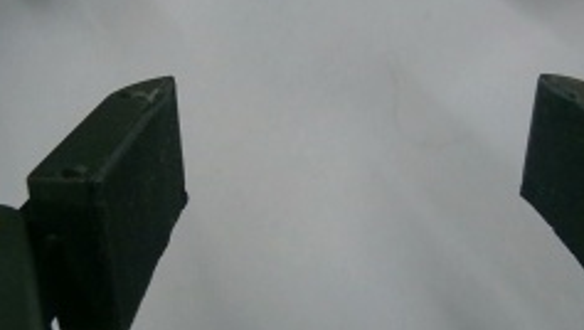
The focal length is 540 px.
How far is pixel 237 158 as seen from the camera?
0.700 feet

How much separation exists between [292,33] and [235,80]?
33 mm

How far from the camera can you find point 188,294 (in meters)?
0.19

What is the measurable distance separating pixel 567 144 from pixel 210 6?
207 millimetres

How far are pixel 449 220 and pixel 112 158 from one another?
12.7cm

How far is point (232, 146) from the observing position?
21.7cm

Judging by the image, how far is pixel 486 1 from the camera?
0.21m

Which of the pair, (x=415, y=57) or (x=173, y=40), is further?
(x=173, y=40)

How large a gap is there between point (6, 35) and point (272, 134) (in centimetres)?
18.8

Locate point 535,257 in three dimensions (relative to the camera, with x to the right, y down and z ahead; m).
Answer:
(0.074, 0.028, 0.161)

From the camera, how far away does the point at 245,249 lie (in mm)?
194

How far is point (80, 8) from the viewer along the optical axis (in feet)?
0.96

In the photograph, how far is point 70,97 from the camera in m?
0.26

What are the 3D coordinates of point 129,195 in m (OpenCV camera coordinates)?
(-0.024, 0.004, 0.080)

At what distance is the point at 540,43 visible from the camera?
7.56 inches

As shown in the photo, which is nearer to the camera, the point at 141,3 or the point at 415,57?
the point at 415,57

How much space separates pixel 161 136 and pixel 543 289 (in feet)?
0.40

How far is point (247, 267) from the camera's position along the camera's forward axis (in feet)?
0.63

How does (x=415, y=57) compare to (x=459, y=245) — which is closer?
(x=459, y=245)

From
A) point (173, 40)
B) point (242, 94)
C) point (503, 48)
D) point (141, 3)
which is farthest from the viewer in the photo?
point (141, 3)

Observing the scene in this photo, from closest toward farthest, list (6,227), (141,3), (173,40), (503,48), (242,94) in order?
(6,227) < (503,48) < (242,94) < (173,40) < (141,3)

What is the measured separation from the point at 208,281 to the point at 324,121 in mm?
73

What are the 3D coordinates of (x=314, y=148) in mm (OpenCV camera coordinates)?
(9, -6, 204)
